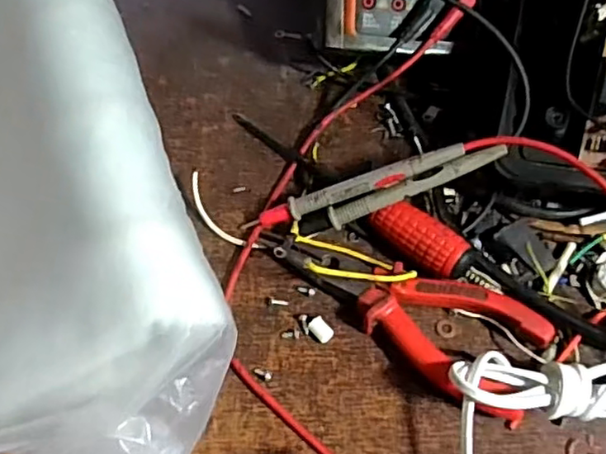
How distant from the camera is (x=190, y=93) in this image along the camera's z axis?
1.318 feet

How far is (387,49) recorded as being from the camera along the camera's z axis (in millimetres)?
372

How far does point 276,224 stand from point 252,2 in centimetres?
20.2

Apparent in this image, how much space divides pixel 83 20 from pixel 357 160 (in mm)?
169

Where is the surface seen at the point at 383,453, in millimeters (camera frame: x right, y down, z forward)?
(36, 101, 274)

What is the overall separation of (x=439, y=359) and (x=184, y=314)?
12.3 cm

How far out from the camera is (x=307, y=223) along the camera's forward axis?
32.9 cm

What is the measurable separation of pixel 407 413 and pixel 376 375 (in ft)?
0.072

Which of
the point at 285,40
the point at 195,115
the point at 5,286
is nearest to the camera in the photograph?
the point at 5,286

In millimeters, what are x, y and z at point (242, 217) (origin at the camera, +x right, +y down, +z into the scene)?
(-34, -5, 346)

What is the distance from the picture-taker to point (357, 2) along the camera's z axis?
37.5cm

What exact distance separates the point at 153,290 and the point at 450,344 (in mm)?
154

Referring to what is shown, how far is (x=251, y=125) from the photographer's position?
387mm

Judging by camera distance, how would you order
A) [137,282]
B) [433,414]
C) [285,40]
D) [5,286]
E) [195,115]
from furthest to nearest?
[285,40] → [195,115] → [433,414] → [5,286] → [137,282]

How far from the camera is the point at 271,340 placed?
0.304 metres

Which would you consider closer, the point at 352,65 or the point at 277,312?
the point at 277,312

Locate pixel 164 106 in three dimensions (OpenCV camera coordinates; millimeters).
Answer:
(-88, -77, 394)

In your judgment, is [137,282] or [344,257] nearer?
[137,282]

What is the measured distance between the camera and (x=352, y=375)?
29.4 centimetres

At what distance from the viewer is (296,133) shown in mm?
383

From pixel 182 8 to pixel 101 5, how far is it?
17.5 cm

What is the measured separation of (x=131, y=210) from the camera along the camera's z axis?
232mm
